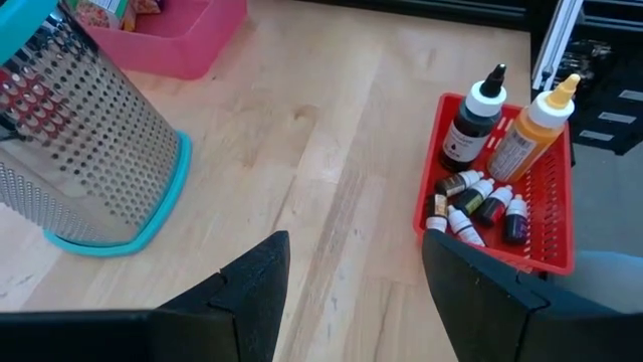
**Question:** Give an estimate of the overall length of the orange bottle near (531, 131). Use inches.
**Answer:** about 4.2 inches

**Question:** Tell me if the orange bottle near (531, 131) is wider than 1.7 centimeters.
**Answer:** yes

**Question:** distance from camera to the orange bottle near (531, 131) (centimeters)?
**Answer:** about 25.9 centimeters

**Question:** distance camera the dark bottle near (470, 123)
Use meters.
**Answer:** about 0.268 meters

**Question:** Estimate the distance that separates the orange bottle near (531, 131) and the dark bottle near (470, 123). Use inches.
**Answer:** about 1.9 inches

